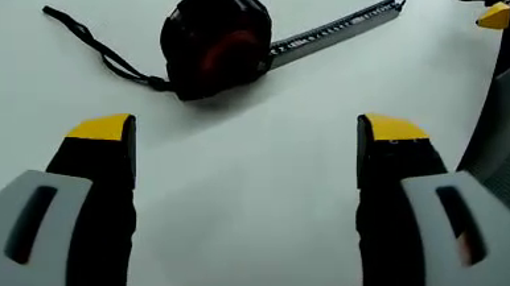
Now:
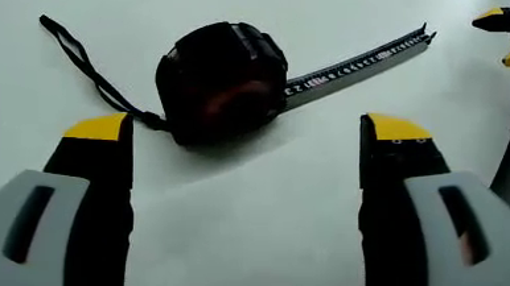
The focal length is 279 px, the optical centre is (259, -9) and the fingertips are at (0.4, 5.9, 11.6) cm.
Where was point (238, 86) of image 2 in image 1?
[231, 36]
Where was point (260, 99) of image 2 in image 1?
[250, 49]
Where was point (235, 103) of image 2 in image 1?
[229, 54]
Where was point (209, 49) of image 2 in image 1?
[206, 5]
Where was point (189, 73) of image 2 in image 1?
[190, 27]
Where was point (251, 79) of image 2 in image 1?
[241, 30]
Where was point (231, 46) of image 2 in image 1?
[224, 2]
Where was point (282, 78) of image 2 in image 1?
[268, 31]
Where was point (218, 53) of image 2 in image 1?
[213, 8]
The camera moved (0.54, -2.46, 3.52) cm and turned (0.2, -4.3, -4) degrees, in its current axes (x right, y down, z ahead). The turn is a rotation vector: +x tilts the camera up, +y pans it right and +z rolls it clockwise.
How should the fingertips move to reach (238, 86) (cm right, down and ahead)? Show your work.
In image 1: (231, 36)
Lens distortion: too large to triangulate
Depth ≈ 15.1 cm
Right of the camera ≈ -1.2 cm
Down from the camera ≈ 5.4 cm
Offset = (right, down, depth) - fingertips = (-1.2, 5.4, 15.1) - (0.4, 5.9, 11.6) = (-1.6, -0.5, 3.5) cm
If I closed now, would that point be between the fingertips? no
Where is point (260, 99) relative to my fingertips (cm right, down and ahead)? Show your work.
In image 1: (250, 49)
Lens distortion: too large to triangulate
Depth ≈ 17.3 cm
Right of the camera ≈ 0.1 cm
Down from the camera ≈ 7.1 cm
Offset = (right, down, depth) - fingertips = (0.1, 7.1, 17.3) - (0.4, 5.9, 11.6) = (-0.3, 1.2, 5.7) cm
If I closed now, would that point be between the fingertips? no
